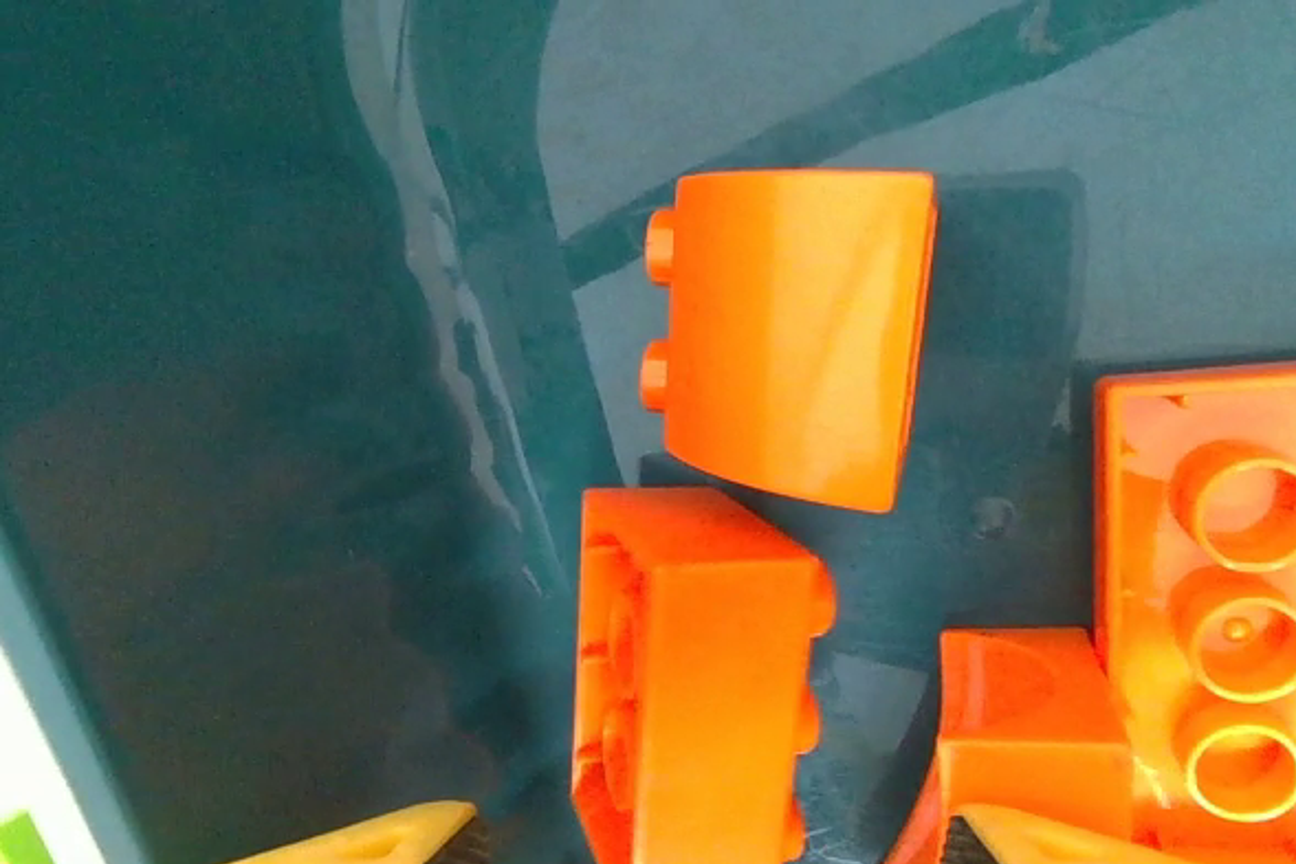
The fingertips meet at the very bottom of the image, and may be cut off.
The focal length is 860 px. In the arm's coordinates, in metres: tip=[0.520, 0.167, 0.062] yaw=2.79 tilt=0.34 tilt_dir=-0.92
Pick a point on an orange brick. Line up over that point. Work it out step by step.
Orange brick: at (694, 715)
Spot straight below the gripper: (729, 815)
Gap right in the image: about -0.004 m
Gap up in the image: about 0.013 m
Image right, in the arm's axes = (cos(yaw), sin(yaw)) = (cos(2.79), sin(2.79)) = (-0.939, 0.344)
Image up, in the arm's axes = (-sin(yaw), cos(yaw)) = (-0.344, -0.939)
Move = gap right * image right + gap up * image up = -0.004 * (-0.939, 0.344) + 0.013 * (-0.344, -0.939) = (-0.001, -0.014) m
New position = tip + move = (0.520, 0.167) + (-0.001, -0.014) = (0.519, 0.153) m
Length of the move = sqrt((-0.001)^2 + (-0.014)^2) = 0.014 m
Lined up already (within 0.02 m)? 0.014 < 0.02, so yes
